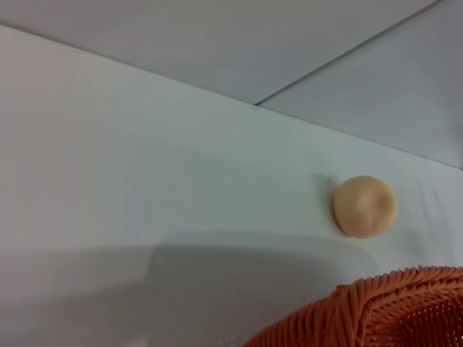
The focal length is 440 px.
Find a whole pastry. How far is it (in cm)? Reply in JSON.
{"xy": [365, 206], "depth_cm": 40.9}
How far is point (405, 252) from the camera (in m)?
0.523
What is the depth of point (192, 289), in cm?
28.2
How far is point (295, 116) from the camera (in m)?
0.445
